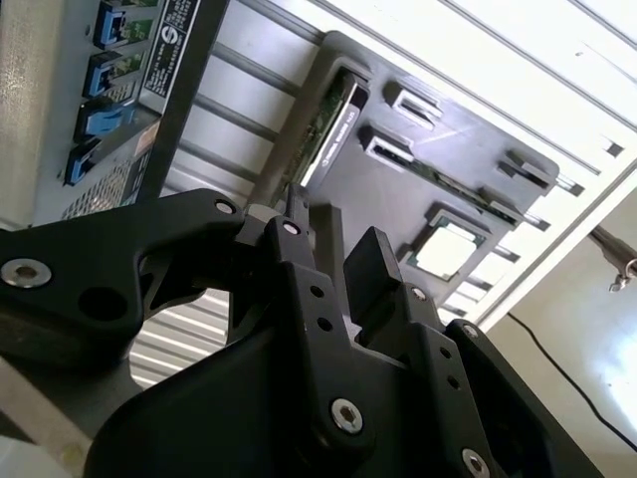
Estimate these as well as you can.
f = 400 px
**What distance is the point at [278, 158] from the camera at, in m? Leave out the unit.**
0.313

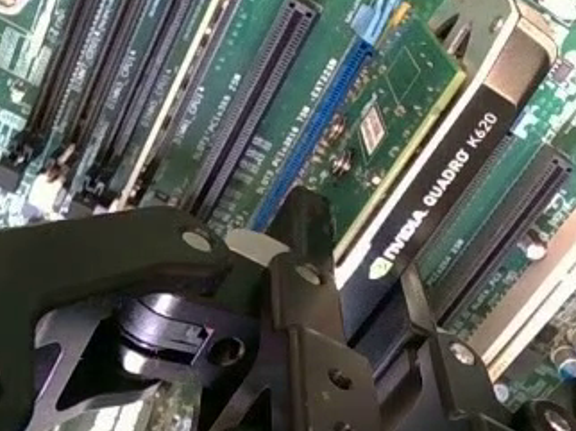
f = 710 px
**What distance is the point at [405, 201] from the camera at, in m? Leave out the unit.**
0.131

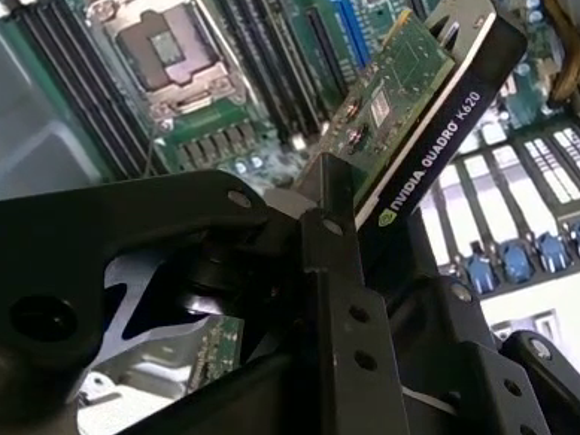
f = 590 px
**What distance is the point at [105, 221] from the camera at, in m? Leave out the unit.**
0.091

